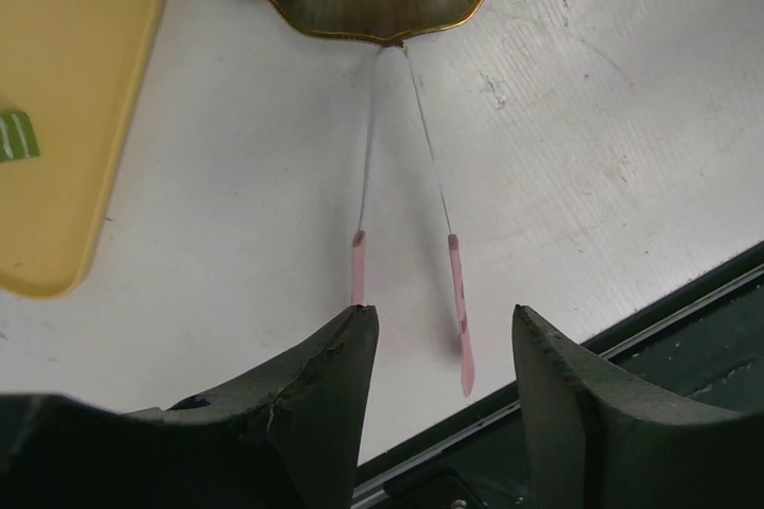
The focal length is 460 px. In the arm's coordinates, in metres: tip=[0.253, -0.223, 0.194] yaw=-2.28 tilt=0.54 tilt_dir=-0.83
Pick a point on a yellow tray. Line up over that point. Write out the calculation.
Yellow tray: pixel (70, 47)
Going straight down, the gripper lands at: (427, 200)
Gap right in the image ≈ -0.208 m
Gap up in the image ≈ 0.095 m
Image right, in the arm's axes = (cos(yaw), sin(yaw)) = (cos(-2.28), sin(-2.28)) = (-0.651, -0.759)
Image up, in the arm's axes = (-sin(yaw), cos(yaw)) = (0.759, -0.651)
Move = gap right × image right + gap up × image up = -0.208 × (-0.651, -0.759) + 0.095 × (0.759, -0.651) = (0.208, 0.096) m
Target = tip + move = (0.253, -0.223) + (0.208, 0.096) = (0.461, -0.127) m
Length of the move = √(0.208² + 0.096²) = 0.229 m
Lined up before the move (within 0.02 m)? 0.229 ≥ 0.02, so no
